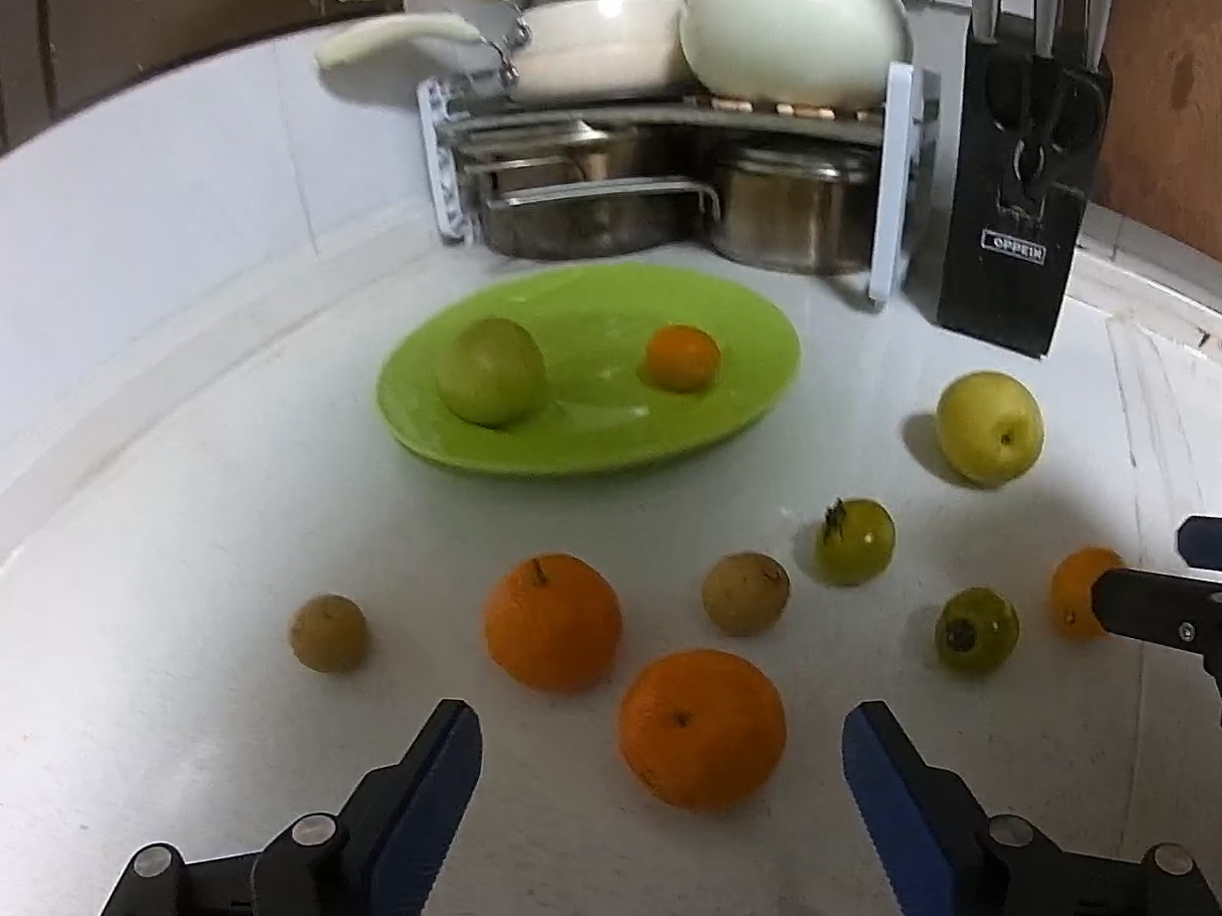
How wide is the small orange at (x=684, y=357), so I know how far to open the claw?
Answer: Approximately 1.4 inches
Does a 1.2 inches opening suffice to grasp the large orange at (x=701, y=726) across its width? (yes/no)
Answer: No
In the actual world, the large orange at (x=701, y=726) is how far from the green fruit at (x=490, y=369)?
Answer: Approximately 7.2 inches
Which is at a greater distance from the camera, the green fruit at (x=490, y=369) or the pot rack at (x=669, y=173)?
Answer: The pot rack
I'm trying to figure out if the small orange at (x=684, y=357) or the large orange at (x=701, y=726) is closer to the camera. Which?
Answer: The large orange
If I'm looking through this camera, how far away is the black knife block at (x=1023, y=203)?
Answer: Approximately 11.1 inches
